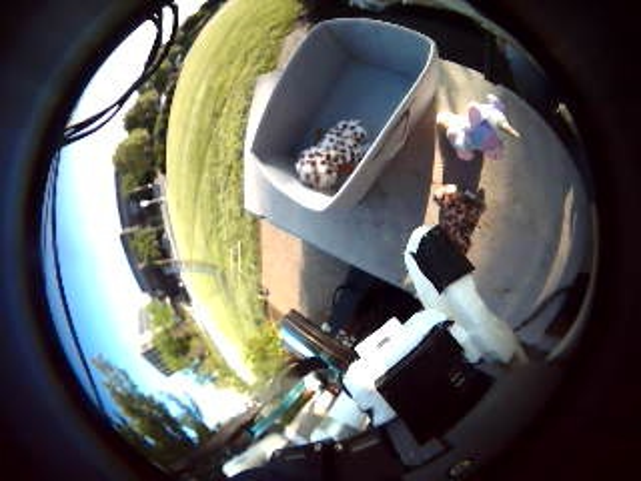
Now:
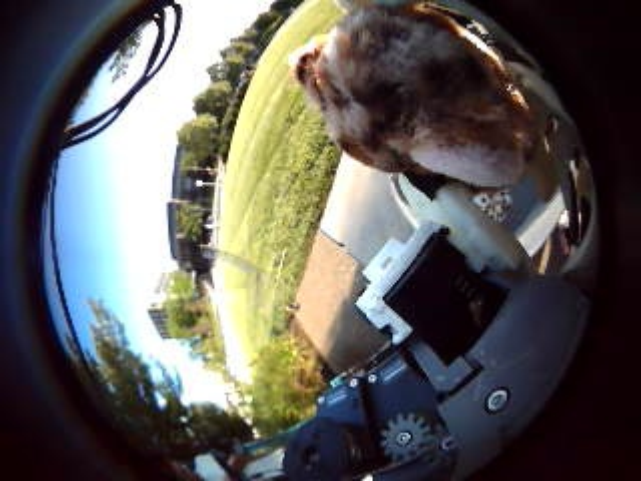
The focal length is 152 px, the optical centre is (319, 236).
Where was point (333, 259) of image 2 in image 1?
[280, 236]
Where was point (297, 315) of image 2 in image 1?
[269, 300]
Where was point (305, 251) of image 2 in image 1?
[256, 237]
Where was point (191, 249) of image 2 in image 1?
[157, 276]
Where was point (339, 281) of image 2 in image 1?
[291, 254]
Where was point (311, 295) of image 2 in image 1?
[274, 276]
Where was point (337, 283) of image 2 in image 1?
[290, 257]
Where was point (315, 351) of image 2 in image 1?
hidden
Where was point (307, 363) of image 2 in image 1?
hidden
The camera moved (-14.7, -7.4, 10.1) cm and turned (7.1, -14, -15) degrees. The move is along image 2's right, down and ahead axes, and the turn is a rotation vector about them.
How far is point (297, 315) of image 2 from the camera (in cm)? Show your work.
In image 1: (269, 300)
Lens distortion: small
Corrected for the turn = (269, 300) rotated by (-7.1, 14, 15) degrees = (289, 308)
Disparity in x = 289 - 297 = -8 px, too small to triangulate
Estimated depth ≈ 190.5 cm
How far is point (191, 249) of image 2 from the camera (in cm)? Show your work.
In image 1: (157, 276)
Lens distortion: too large to triangulate
Estimated depth ≈ 511.3 cm
